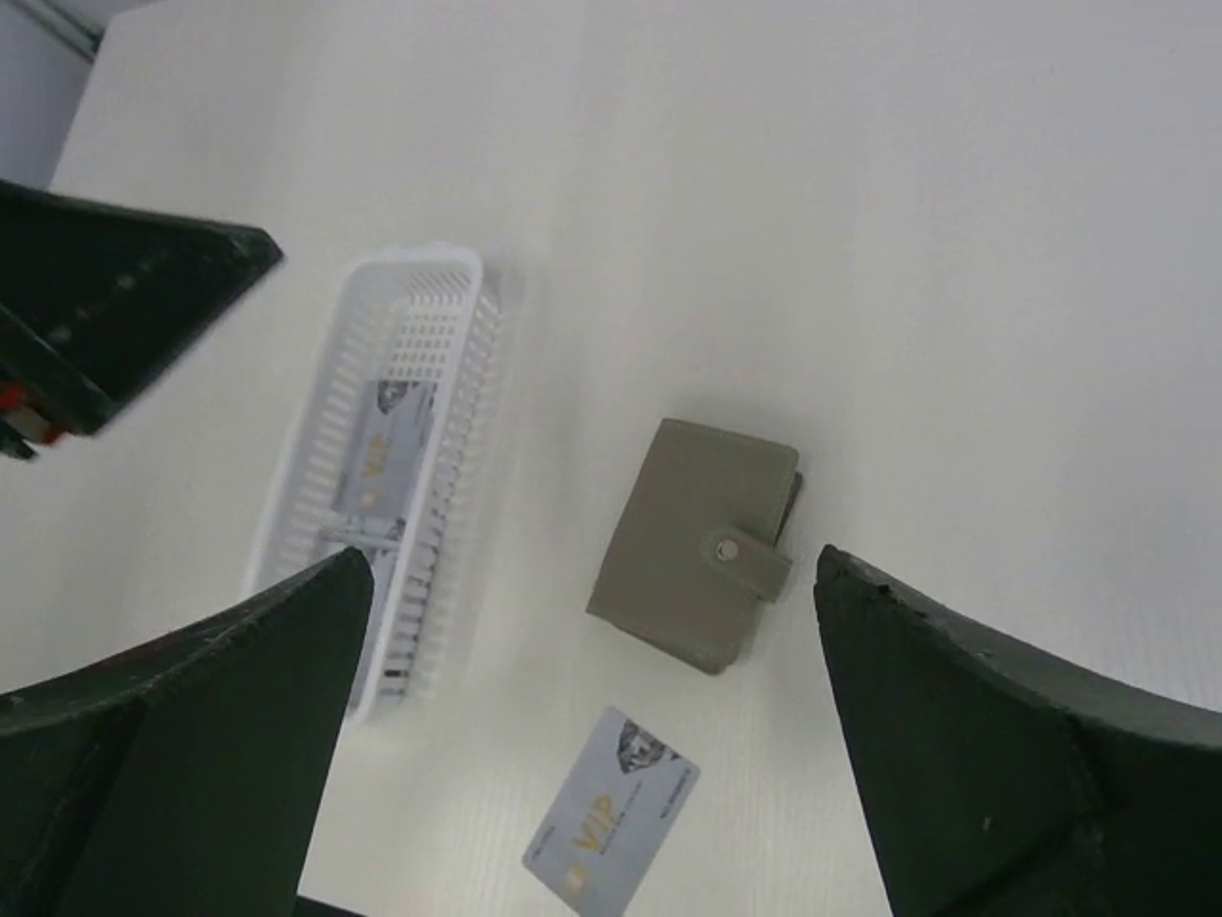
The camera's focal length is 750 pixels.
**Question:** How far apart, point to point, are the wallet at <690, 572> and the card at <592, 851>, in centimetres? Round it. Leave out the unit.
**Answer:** 14

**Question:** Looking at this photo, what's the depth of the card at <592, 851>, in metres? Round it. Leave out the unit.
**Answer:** 0.34

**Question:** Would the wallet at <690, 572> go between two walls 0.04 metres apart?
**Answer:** No

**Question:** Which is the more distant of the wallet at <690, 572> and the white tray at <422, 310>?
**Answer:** white tray

